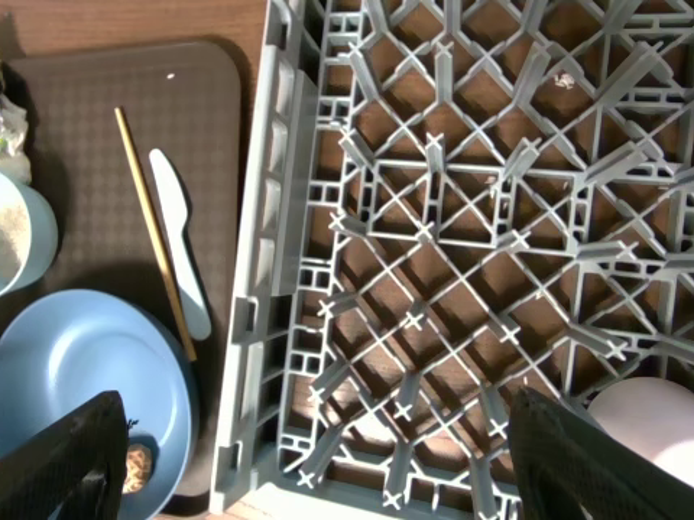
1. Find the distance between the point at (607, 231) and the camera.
Around 0.332 meters.
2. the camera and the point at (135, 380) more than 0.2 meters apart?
Yes
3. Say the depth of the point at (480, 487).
0.310 meters or so.
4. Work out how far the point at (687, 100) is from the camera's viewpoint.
Roughly 0.316 meters from the viewpoint.
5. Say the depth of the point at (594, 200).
Roughly 0.333 meters from the viewpoint.
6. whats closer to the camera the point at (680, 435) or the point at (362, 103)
I'd say the point at (680, 435).
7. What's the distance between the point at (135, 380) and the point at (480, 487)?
0.298 meters
